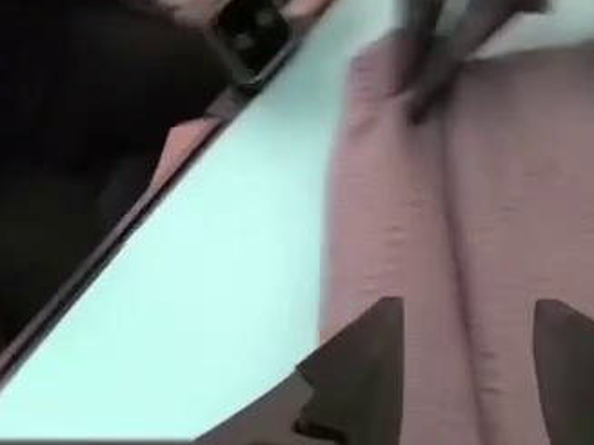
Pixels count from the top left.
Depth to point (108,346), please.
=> 30 cm.
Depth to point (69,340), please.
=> 31 cm.
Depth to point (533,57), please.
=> 26 cm.
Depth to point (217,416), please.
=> 25 cm.
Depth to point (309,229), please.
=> 29 cm.
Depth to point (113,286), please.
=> 32 cm.
